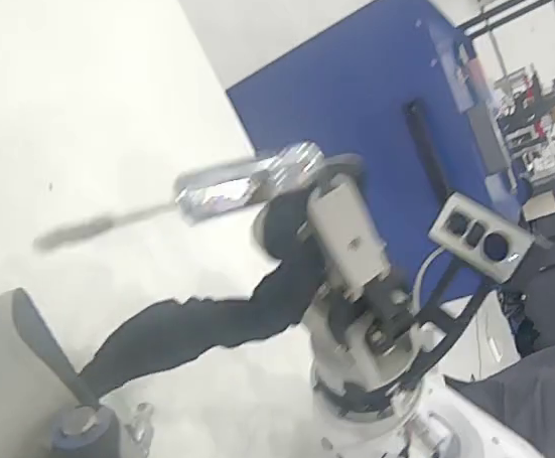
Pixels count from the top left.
**At what distance from the camera does the spot at 428,207 appear?**
24.7 inches

**At what distance from the camera does the spot at 15,3 appear?**
13.4 inches

**At what distance from the camera does the silvery key @ 226,185 appear?**
6.7 inches

**At what distance from the camera does the spot at 300,247 appear?**
8.1 inches

**At what distance from the camera does the spot at 405,193 appear?**
25.1 inches

**At what distance from the camera does the spot at 450,2 appear?**
233.3 inches

